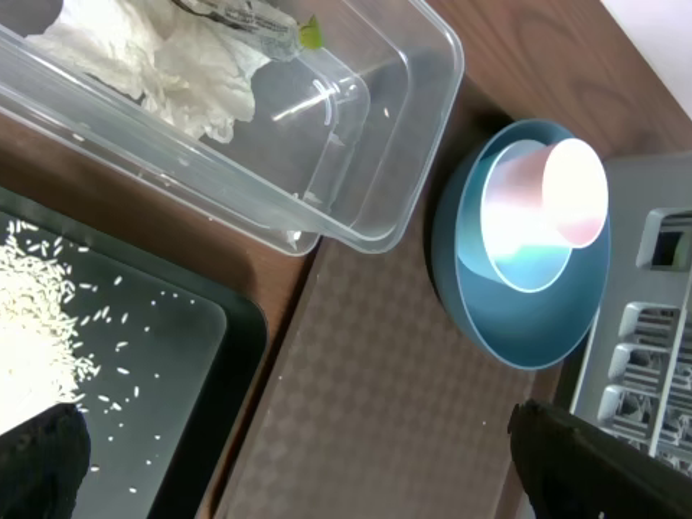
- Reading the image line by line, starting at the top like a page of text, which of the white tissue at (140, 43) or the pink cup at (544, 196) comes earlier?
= the white tissue
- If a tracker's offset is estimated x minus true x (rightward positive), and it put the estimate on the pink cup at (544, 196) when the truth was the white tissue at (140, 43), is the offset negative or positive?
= positive
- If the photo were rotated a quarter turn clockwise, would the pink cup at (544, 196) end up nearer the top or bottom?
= bottom
